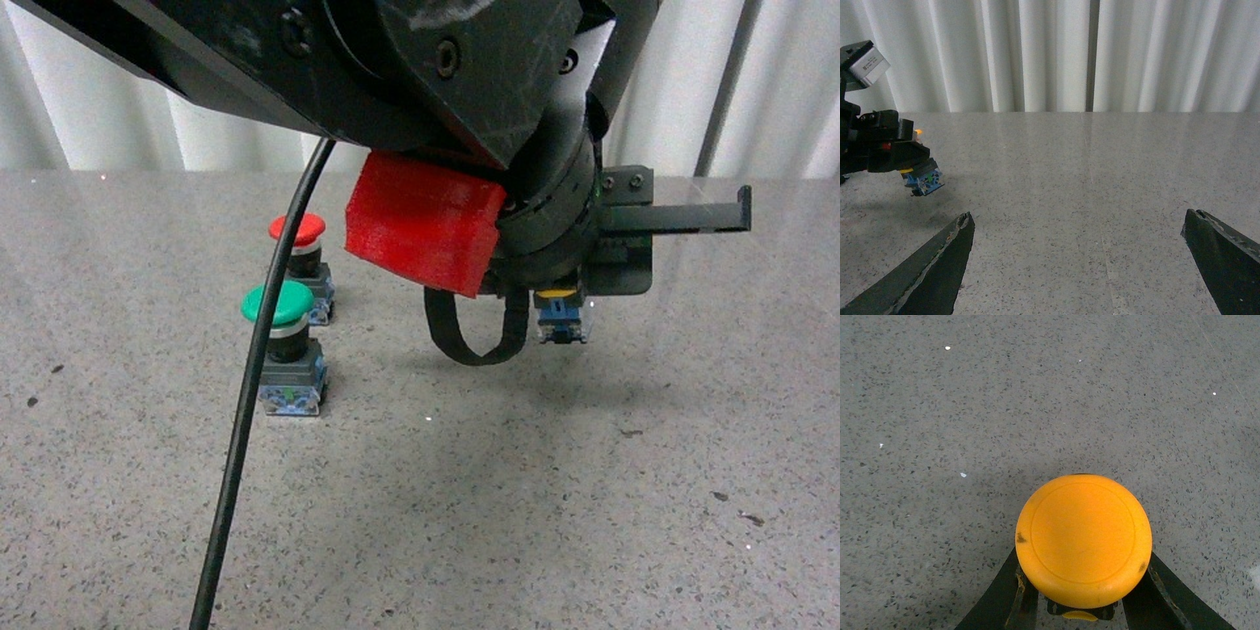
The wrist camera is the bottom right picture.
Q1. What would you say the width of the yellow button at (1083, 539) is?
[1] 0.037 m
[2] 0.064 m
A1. 1

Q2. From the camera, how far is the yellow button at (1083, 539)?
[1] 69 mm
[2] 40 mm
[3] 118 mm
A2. 1

